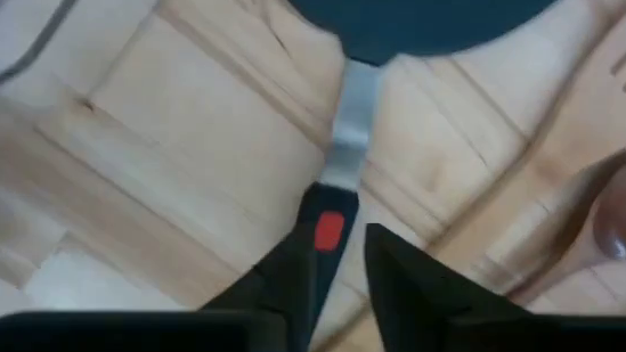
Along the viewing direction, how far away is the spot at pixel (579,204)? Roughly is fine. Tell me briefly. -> I'd estimate 20cm.
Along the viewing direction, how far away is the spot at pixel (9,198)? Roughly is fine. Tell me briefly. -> I'd estimate 17cm.
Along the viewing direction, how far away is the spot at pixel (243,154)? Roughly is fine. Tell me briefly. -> I'd estimate 18cm.
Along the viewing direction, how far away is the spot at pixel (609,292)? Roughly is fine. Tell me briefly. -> I'd estimate 22cm.
